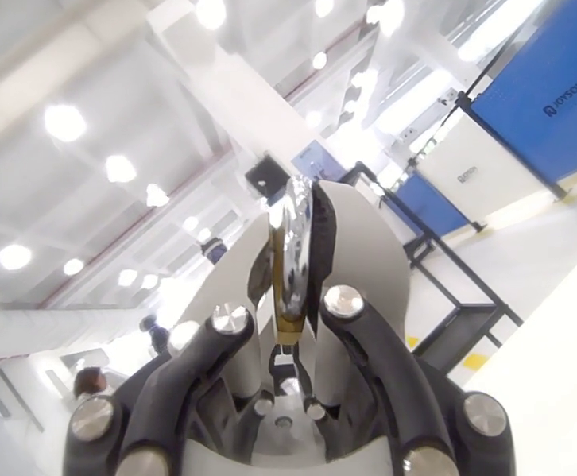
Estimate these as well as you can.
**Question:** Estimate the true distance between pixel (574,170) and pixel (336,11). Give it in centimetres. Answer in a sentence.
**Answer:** The real-world distance between pixel (574,170) and pixel (336,11) is approximately 291.7 centimetres.

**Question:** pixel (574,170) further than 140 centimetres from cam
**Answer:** Yes.

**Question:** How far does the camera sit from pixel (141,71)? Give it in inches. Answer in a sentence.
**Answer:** The depth of pixel (141,71) is 125.4 inches.

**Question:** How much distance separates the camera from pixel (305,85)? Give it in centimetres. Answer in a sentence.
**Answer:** The camera is separated from pixel (305,85) by 462.5 centimetres.

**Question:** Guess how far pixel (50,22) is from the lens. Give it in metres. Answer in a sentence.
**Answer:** The range from the camera to pixel (50,22) is 2.471 metres.

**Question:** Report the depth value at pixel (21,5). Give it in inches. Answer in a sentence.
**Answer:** From the lens, pixel (21,5) is about 92.4 inches away.

